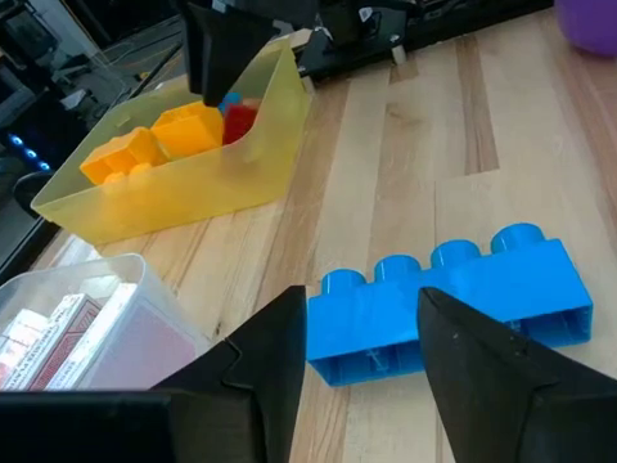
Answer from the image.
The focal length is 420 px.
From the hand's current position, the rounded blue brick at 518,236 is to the right.
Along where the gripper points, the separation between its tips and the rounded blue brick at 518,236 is 10 cm.
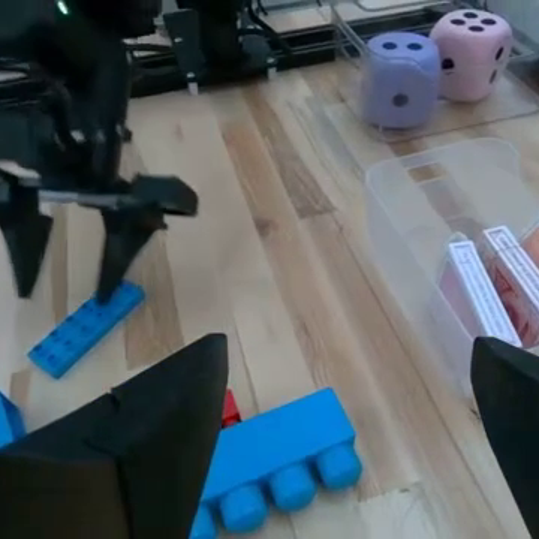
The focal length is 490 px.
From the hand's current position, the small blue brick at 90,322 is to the left.
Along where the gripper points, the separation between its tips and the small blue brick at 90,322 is 26 cm.
